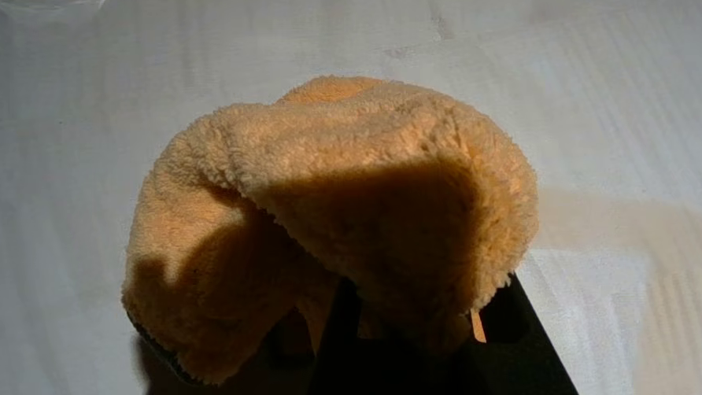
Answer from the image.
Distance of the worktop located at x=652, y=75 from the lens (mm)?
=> 249 millimetres.
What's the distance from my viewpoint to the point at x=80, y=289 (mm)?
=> 196 millimetres.
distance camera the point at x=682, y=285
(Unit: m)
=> 0.227 metres.
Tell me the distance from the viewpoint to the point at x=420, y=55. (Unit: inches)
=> 9.3 inches.
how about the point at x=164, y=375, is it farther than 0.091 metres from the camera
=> Yes.
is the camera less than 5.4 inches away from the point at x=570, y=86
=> No.
